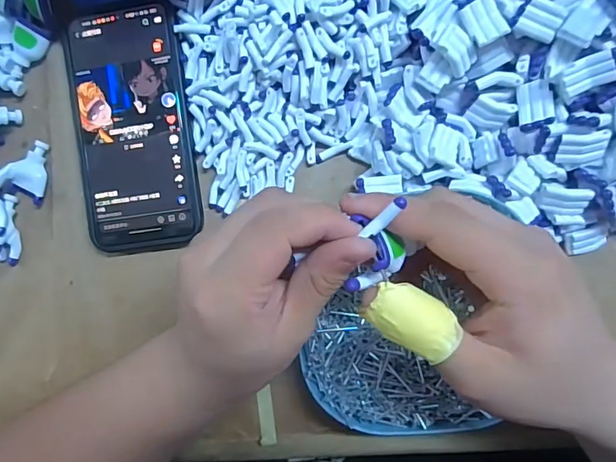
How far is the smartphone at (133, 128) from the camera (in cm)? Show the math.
Edge pixels: (116, 9), (150, 251)
Physical size across the view ~ 16.5 cm
Size in pixels = sqrt((150 - 116)**2 + (251 - 9)**2) = 244 px
Focal length ~ 460 px
Depth = focal length * physical size / size in pixels = 460 * 16.5 / 244 = 31.1 cm
